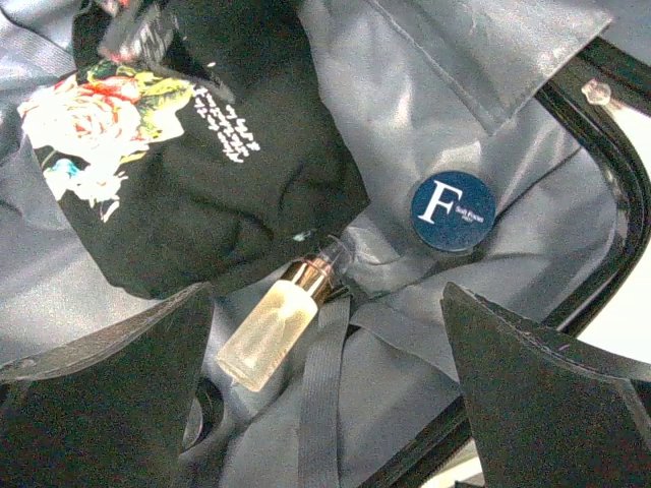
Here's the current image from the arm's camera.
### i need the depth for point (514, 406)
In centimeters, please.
About 9.2 centimetres

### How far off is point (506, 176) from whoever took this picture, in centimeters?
About 30.5 centimetres

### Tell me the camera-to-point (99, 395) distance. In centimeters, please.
About 7.6 centimetres

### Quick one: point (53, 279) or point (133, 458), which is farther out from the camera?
Point (53, 279)

